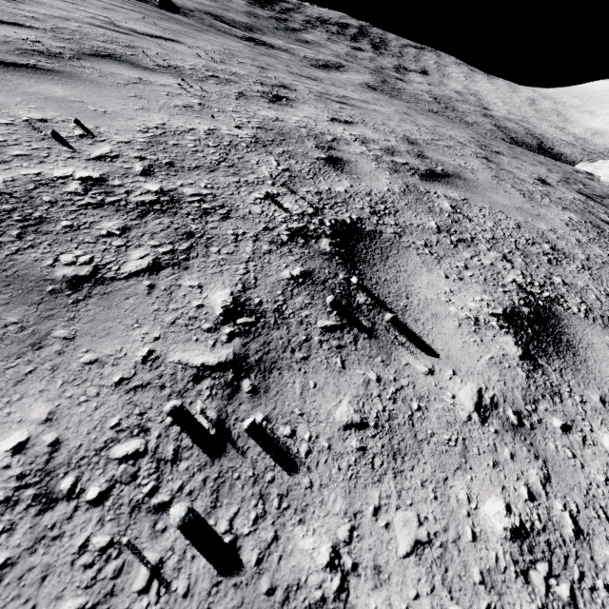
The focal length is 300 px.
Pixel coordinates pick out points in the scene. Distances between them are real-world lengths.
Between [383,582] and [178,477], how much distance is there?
500mm

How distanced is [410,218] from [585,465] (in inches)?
66.0

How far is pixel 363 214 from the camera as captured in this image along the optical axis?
203cm

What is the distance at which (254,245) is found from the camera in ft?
4.71

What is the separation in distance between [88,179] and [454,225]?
2361mm

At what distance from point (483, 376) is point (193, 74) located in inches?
196

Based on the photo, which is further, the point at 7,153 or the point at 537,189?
the point at 537,189

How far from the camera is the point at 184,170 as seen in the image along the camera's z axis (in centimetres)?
180

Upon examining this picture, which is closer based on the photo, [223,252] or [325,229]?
[223,252]

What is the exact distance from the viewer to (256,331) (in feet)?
3.49

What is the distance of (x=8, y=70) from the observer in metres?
2.23

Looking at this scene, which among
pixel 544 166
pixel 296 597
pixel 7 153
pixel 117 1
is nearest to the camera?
pixel 296 597

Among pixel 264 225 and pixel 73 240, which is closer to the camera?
pixel 73 240

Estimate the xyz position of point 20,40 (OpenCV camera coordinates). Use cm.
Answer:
(-279, -259, 299)

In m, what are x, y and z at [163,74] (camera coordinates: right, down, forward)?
(-1.68, -2.73, 3.61)

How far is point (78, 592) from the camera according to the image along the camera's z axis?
0.53 metres

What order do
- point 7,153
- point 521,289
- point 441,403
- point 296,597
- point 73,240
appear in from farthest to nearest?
point 521,289
point 7,153
point 73,240
point 441,403
point 296,597

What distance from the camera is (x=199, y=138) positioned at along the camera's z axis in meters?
2.23

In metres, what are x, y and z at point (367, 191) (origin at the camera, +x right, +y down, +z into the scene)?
(0.49, -0.88, 2.37)

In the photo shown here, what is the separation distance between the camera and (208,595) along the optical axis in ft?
1.87

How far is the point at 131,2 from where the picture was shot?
13.2 meters

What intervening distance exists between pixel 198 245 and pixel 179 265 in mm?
158

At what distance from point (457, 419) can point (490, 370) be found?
34cm
